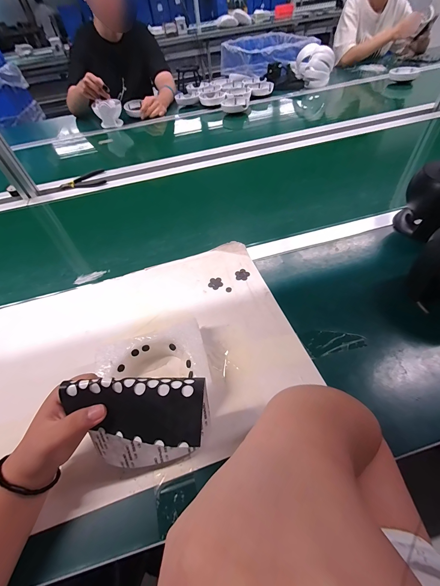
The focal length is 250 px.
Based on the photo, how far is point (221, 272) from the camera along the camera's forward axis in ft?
1.570

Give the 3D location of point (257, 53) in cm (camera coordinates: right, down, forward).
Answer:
(20.3, -129.9, 137.9)

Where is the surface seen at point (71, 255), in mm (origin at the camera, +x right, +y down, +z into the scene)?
(-528, -133, 905)

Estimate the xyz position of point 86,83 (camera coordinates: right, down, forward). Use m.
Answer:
(-0.532, -0.832, 1.010)

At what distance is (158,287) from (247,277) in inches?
6.42

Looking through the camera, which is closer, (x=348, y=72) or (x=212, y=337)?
(x=212, y=337)

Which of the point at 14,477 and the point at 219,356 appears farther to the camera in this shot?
the point at 219,356

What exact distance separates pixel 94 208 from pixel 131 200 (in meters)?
0.133

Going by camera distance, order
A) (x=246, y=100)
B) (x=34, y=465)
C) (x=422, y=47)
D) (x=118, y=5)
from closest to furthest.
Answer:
(x=34, y=465)
(x=246, y=100)
(x=118, y=5)
(x=422, y=47)

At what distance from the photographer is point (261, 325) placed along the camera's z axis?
15.66 inches

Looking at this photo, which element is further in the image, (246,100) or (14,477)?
(246,100)

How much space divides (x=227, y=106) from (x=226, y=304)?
42.00 inches

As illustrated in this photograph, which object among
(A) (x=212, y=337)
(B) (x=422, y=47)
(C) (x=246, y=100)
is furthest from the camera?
(B) (x=422, y=47)

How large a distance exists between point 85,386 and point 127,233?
0.832 meters

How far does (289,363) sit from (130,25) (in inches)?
72.05

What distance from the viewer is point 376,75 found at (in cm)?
128.1

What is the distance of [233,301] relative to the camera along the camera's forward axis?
43.6 cm

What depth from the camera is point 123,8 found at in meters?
1.225

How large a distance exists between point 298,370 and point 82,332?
1.121 ft

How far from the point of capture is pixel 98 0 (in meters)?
1.168

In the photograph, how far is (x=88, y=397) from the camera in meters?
0.235

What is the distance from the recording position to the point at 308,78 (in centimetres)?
123.4

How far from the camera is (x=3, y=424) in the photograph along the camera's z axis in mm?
346
